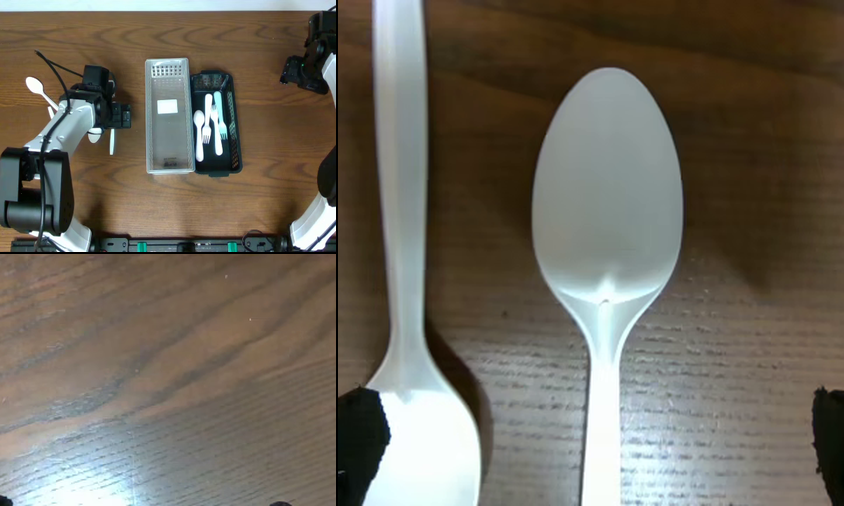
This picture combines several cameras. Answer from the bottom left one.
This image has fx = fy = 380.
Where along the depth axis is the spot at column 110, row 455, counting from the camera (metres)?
0.219 metres.
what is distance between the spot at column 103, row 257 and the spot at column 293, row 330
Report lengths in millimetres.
111 millimetres.
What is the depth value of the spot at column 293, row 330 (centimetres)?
21.6 centimetres.
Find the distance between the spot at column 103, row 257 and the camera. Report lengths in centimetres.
20.0 centimetres.
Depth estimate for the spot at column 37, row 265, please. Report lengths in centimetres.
19.7 centimetres.
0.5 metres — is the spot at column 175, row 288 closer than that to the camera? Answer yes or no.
Yes.
